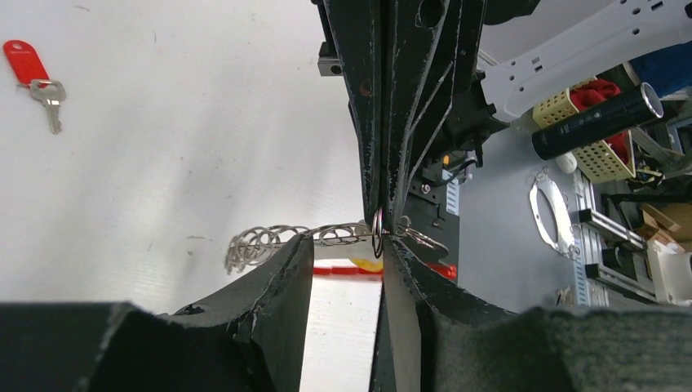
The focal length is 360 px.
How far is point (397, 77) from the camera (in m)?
0.126
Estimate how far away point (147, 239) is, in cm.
33.3
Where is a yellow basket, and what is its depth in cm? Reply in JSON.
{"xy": [599, 162], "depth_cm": 82.4}
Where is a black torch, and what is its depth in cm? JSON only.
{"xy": [632, 108], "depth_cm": 62.7}
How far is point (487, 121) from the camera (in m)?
0.479
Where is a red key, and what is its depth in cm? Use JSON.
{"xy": [20, 52], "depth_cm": 32.0}
